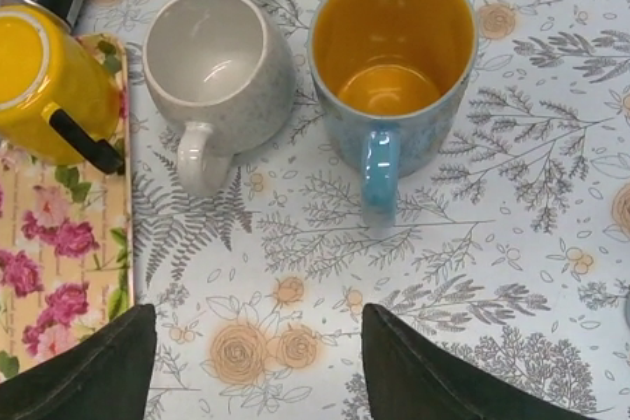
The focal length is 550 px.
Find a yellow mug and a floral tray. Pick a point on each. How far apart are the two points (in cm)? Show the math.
Yellow mug: pixel (24, 77), depth ≈ 34.5 cm
Floral tray: pixel (7, 258), depth ≈ 42.4 cm
Difference in the image plane ≈ 12.5 cm
Depth difference = 42.4 − 34.5 = 7.9 cm
Straight-line distance = √(difference in the image plane² + depth difference²) = √(12.5² + 7.9²) = 14.8 cm
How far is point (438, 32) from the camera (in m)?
0.300
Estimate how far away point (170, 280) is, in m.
0.400
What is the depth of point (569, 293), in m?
0.347
